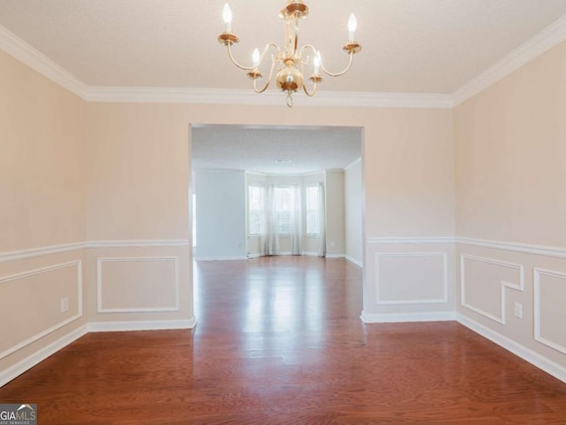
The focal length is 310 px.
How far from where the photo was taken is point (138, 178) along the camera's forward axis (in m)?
3.36

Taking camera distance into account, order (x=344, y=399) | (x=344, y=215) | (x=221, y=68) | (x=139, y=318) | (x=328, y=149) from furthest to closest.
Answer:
(x=344, y=215)
(x=328, y=149)
(x=139, y=318)
(x=221, y=68)
(x=344, y=399)

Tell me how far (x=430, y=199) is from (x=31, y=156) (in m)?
3.91

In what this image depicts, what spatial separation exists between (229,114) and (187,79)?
550mm

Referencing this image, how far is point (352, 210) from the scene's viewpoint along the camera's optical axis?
8.05 m

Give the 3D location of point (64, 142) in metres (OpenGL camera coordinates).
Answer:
(-2.11, 0.67, -3.02)

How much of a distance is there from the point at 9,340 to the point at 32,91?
201 cm

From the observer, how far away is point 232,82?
314 cm

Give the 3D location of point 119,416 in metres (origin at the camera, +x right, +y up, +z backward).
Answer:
(-1.01, -1.27, -1.94)

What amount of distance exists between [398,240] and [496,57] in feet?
6.46

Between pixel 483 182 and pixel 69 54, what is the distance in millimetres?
3973

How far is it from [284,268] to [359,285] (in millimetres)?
2286

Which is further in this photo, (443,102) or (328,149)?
(328,149)

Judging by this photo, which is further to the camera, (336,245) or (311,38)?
(336,245)

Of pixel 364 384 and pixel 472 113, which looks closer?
pixel 364 384

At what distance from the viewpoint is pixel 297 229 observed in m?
9.57

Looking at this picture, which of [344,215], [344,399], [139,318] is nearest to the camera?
[344,399]

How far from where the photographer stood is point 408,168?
11.5ft

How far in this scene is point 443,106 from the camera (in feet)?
11.5

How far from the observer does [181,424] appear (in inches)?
73.1

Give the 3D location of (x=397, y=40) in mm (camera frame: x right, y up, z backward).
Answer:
(896, 1344, -2370)

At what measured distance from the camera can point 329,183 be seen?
891 cm

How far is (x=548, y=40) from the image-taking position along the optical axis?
2.27 metres
